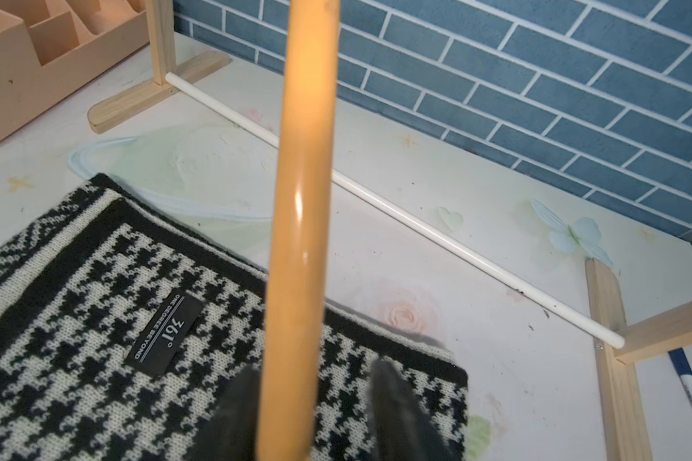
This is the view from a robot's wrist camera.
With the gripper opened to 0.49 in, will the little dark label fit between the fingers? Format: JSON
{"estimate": false}
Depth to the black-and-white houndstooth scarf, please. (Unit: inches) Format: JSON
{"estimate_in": 8.0}
